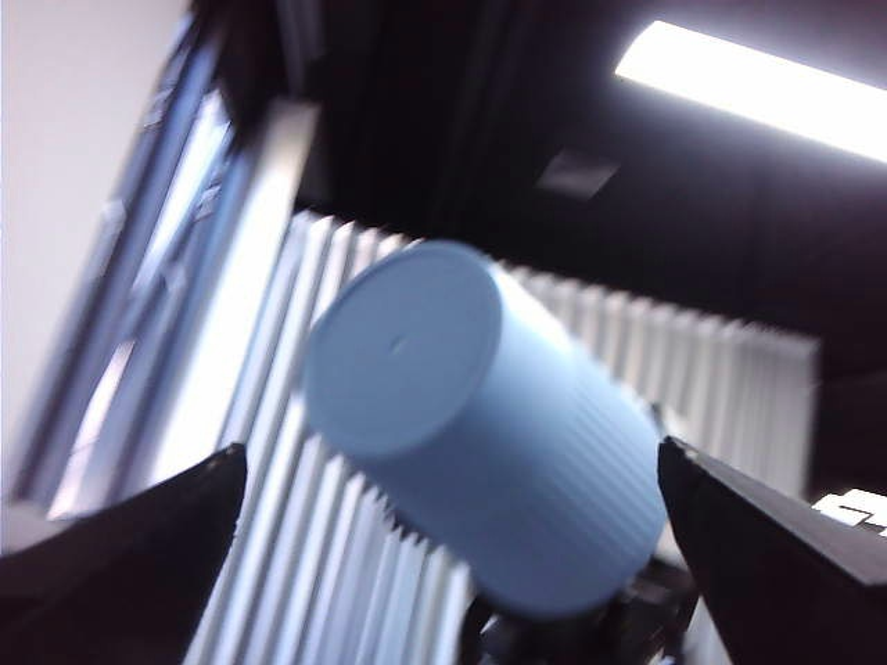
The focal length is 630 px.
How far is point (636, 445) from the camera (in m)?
0.20
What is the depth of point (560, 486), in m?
0.17
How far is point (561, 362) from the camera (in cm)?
18.5
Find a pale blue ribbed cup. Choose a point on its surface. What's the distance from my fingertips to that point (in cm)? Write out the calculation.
Where the fingertips would meet: pixel (453, 460), depth ≈ 13.3 cm
Pale blue ribbed cup: pixel (448, 384), depth ≈ 16.5 cm
Ahead = object depth - fingertip depth = 16.5 - 13.3 = 3.2 cm
Right of the fingertips ≈ -0.1 cm
Down from the fingertips ≈ -1.3 cm
Total distance = sqrt(ahead^2 + right^2 + down^2) = sqrt(3.2^2 + (-0.1)^2 + (-1.3)^2) = 3.5 cm
